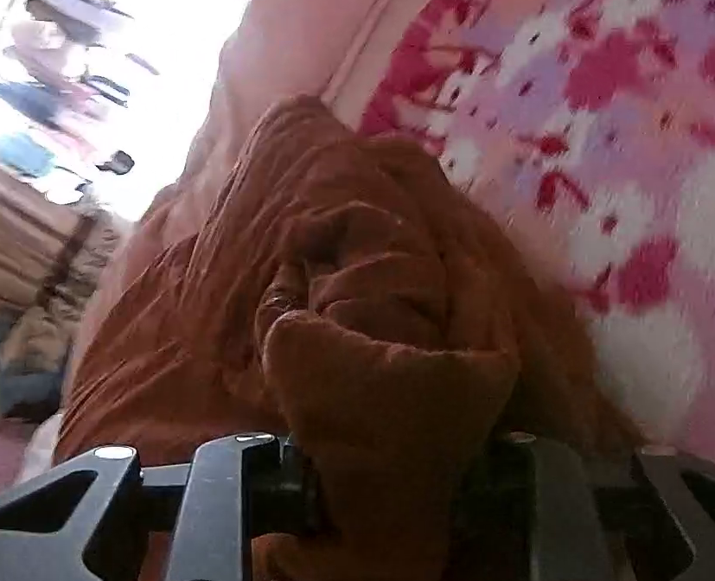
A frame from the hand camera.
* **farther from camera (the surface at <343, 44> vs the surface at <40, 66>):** surface at <40, 66>
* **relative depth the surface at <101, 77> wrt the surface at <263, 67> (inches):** 82.2
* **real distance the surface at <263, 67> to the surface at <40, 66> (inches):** 100.9
